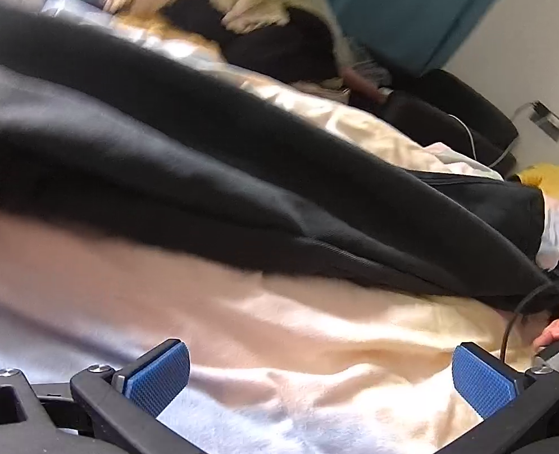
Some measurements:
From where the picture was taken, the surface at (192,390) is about 0.187 meters away.
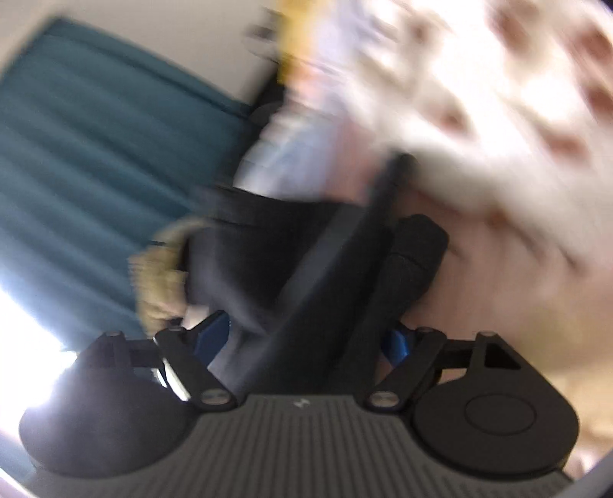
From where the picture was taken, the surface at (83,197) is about 1.141 meters away.
